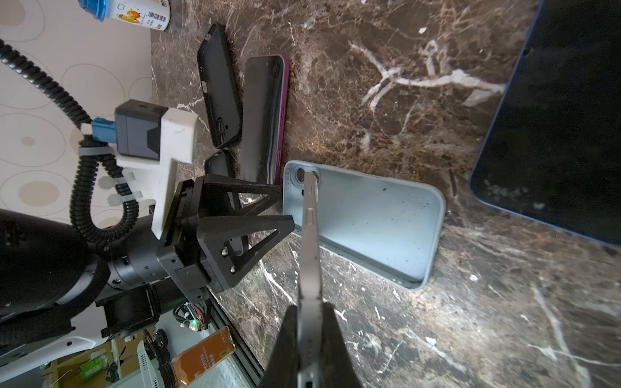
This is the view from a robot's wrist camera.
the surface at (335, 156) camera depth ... 20cm
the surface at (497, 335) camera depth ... 14cm
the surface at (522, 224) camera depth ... 12cm
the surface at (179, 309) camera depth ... 49cm
